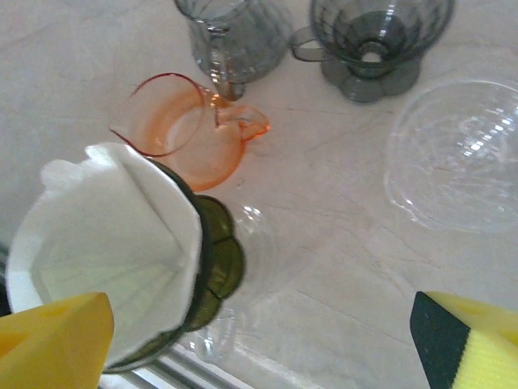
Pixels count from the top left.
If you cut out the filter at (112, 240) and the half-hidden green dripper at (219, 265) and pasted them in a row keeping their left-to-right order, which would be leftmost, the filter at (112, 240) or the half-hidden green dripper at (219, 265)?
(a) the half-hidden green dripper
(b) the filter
(b)
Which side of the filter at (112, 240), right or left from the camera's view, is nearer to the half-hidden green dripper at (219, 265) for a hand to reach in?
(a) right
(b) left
(a)
